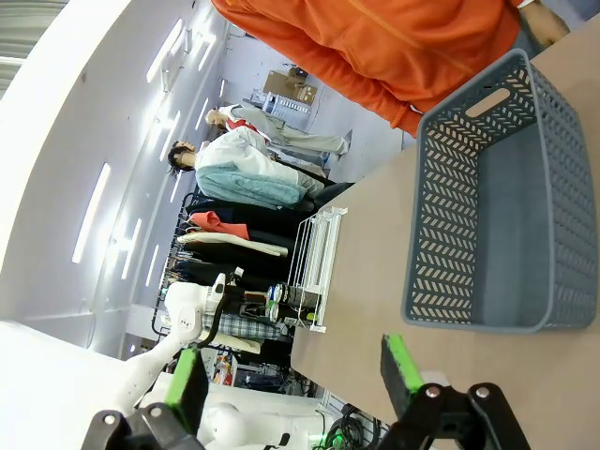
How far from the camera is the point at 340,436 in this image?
885 mm

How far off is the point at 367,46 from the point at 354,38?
0.099 feet

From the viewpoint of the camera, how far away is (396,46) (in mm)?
570

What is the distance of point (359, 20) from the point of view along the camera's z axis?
54.6cm

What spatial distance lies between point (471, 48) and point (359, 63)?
0.234 meters

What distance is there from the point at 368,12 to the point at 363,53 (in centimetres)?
9.6

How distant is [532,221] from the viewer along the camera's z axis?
43.5cm

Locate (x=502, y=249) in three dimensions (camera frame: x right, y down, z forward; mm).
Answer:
(342, 23, 494)

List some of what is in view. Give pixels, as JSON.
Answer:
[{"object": "basket", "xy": [487, 217]}]

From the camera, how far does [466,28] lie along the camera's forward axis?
506 millimetres

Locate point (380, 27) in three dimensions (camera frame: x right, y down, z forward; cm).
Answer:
(15.9, -39.0, 54.6)

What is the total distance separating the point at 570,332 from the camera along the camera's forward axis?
31.1cm

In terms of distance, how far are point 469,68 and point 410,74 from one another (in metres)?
0.130

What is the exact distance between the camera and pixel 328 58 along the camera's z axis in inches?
26.89

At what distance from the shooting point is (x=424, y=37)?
531 mm
